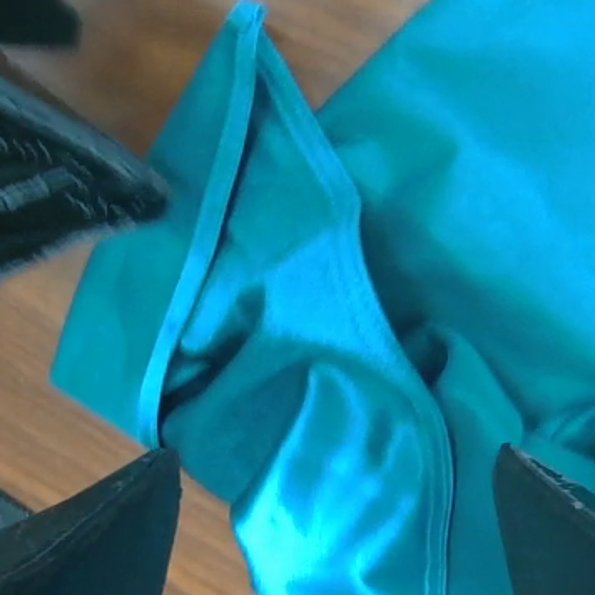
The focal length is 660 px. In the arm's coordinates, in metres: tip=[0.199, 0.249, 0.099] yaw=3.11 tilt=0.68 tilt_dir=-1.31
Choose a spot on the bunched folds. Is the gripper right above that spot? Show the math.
Bunched folds: at (346, 455)
Spot straight below the gripper: (370, 411)
Error right in the image ≈ -0.008 m
Error up in the image ≈ -0.015 m
Image right, in the arm's axes = (cos(yaw), sin(yaw)) = (cos(3.11), sin(3.11)) = (-1.000, 0.032)
Image up, in the arm's axes = (-sin(yaw), cos(yaw)) = (-0.032, -1.000)
Move = error right × image right + error up × image up = -0.008 × (-1.000, 0.032) + (-0.015) × (-0.032, -1.000) = (0.008, 0.015) m
Goal = tip + move = (0.199, 0.249) + (0.008, 0.015) = (0.207, 0.264) m
Length of the move = √(0.008² + 0.015²) = 0.017 m
Lined up (within 0.02 m)? 0.017 < 0.02, so yes
